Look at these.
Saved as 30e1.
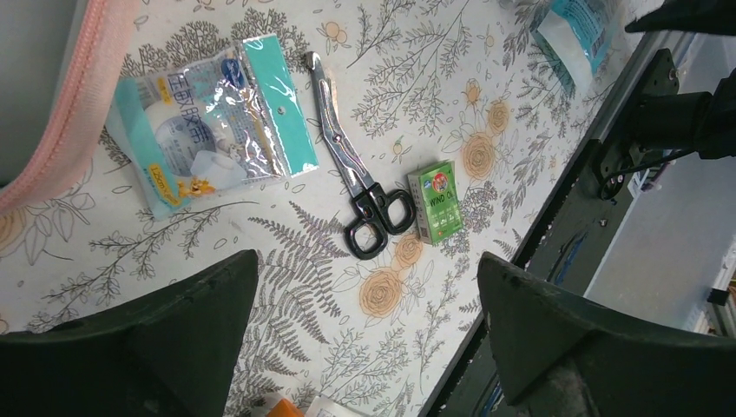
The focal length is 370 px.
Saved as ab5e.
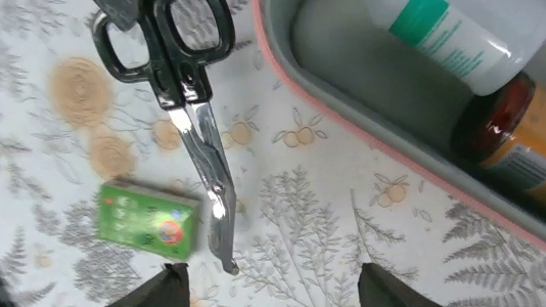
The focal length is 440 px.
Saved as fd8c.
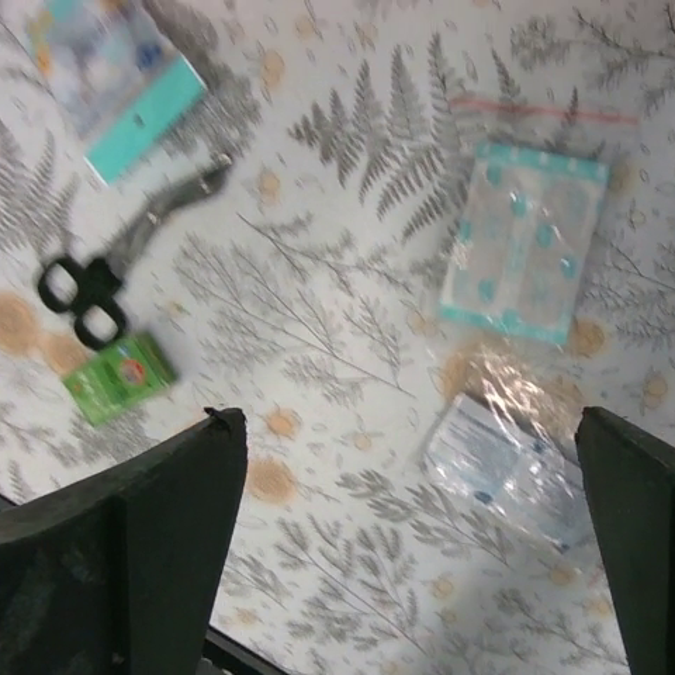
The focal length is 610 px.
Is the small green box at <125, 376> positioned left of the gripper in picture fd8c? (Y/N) Y
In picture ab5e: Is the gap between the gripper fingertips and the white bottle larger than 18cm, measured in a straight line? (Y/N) N
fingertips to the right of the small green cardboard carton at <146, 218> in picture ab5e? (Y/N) Y
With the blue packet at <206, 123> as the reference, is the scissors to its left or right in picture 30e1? right
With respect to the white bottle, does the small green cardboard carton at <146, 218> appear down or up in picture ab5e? down
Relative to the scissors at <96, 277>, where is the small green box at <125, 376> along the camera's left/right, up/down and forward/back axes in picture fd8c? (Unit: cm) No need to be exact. right: 2; down: 6; back: 1
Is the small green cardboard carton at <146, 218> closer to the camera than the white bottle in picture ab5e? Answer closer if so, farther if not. farther
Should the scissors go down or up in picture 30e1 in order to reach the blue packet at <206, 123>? up
